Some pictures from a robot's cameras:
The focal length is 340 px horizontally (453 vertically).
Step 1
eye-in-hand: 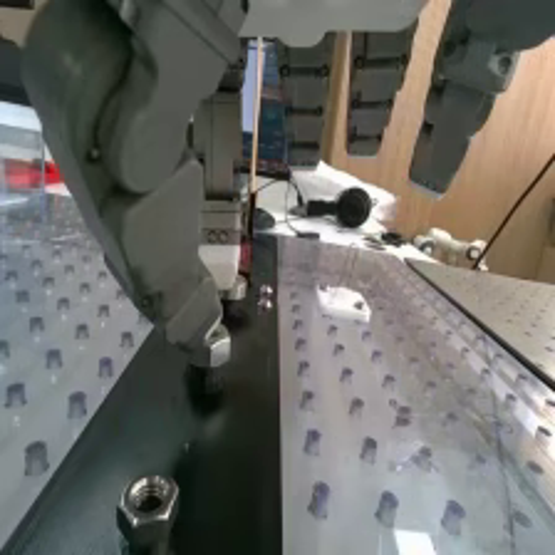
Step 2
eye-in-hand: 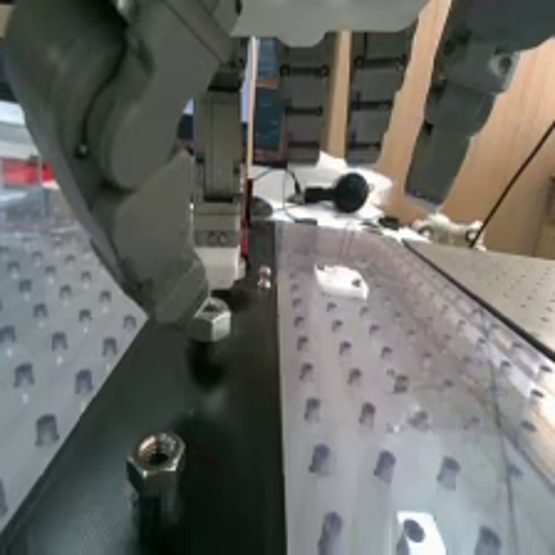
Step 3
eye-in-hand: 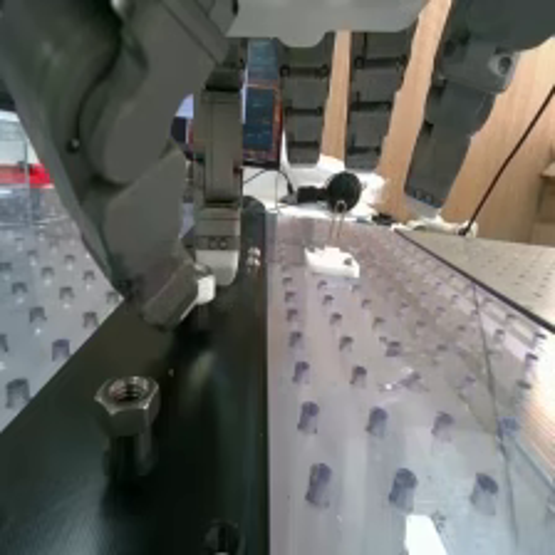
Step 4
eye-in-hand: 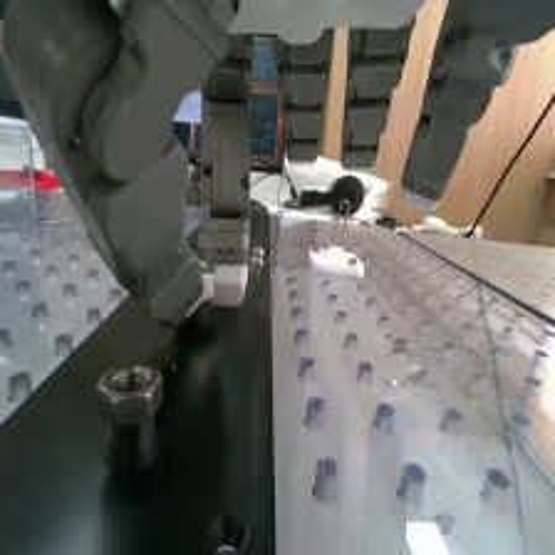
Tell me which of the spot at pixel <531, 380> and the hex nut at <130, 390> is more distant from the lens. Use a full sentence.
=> Between the hex nut at <130, 390> and the spot at pixel <531, 380>, the one that lies farther from the camera is the spot at pixel <531, 380>.
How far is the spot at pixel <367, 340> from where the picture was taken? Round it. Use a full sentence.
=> The depth of the spot at pixel <367, 340> is 16 cm.
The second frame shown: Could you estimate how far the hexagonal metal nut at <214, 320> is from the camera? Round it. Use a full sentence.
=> The hexagonal metal nut at <214, 320> has a depth from the camera of 14 cm.
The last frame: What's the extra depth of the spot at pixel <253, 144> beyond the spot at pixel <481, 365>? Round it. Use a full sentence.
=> The range offset of the spot at pixel <253, 144> beyond the spot at pixel <481, 365> is 93 cm.
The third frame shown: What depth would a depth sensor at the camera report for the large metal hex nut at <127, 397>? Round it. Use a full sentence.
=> The large metal hex nut at <127, 397> appears at a camera distance of 8 cm.
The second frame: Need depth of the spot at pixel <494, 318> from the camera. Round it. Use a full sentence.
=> From the lens, the spot at pixel <494, 318> is about 26 cm away.
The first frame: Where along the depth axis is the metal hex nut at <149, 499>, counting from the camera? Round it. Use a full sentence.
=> The camera depth at the metal hex nut at <149, 499> is 8 cm.
